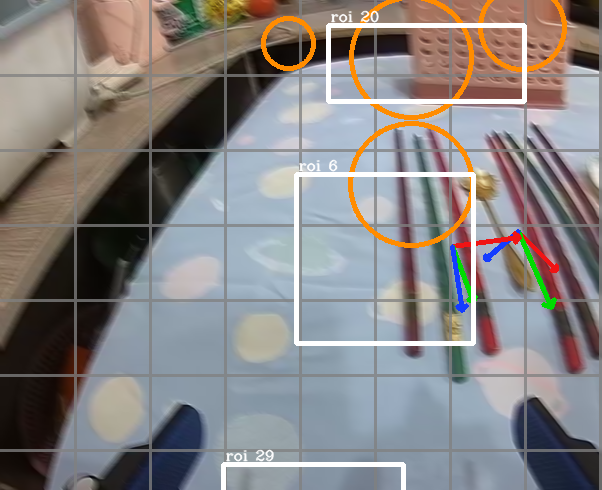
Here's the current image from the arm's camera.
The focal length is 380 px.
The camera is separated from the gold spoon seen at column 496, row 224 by 24 cm.
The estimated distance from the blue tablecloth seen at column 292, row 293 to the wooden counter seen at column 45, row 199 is 26 cm.
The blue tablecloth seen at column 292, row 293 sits 24 cm from the camera.
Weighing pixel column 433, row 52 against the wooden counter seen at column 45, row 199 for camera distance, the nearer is the wooden counter seen at column 45, row 199.
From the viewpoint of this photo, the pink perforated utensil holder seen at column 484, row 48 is 33 cm away.
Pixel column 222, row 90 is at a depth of 66 cm.
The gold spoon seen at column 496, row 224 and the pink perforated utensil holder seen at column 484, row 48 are 22 cm apart.
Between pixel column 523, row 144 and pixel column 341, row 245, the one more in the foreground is pixel column 341, row 245.
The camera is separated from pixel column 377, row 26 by 57 cm.
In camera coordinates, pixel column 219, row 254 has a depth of 28 cm.
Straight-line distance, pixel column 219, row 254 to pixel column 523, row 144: 28 cm.
